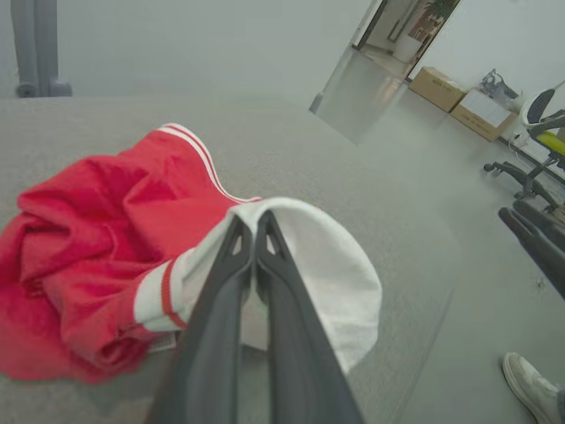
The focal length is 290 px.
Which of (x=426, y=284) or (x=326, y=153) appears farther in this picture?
(x=326, y=153)

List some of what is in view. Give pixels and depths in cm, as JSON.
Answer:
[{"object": "garment", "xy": [105, 247], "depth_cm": 16.2}, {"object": "office chair", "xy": [562, 135], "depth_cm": 182.6}]

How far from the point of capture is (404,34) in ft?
11.540

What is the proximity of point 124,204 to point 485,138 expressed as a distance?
3.366 m

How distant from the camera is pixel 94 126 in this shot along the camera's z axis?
0.253m

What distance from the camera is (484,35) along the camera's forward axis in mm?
2765

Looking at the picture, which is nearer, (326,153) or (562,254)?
(562,254)

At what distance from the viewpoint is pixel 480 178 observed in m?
2.057

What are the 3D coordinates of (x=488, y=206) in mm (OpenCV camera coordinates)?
(1159, -30, 1758)

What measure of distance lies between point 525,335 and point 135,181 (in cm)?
129.8

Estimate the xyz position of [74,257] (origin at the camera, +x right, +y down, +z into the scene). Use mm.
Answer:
(-120, 26, 152)

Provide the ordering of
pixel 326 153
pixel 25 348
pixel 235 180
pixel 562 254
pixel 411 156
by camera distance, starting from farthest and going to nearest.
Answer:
pixel 411 156, pixel 326 153, pixel 235 180, pixel 562 254, pixel 25 348

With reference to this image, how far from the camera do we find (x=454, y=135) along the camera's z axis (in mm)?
2515

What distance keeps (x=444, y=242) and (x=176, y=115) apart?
0.419m

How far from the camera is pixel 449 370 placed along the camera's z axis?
30.03 inches

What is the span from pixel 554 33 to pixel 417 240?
3.313 m

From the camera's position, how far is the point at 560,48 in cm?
249.6

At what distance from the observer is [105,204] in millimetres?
163
